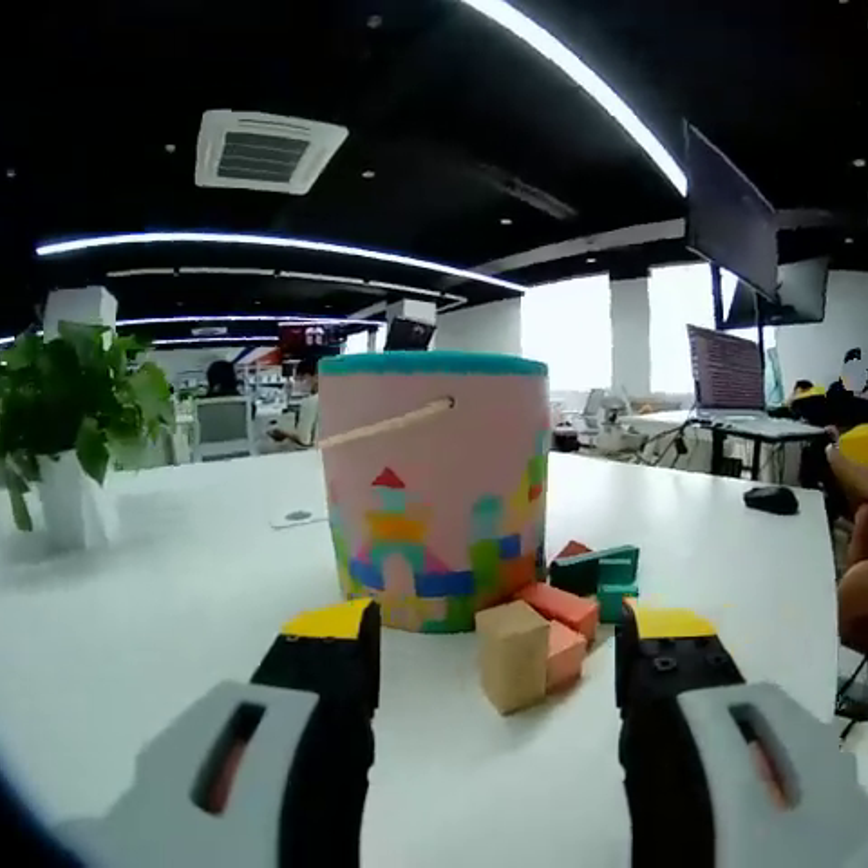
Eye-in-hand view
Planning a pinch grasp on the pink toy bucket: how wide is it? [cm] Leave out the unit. 16.3
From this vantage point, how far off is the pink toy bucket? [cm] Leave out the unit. 23.7
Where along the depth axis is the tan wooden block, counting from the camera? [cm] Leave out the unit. 16.9
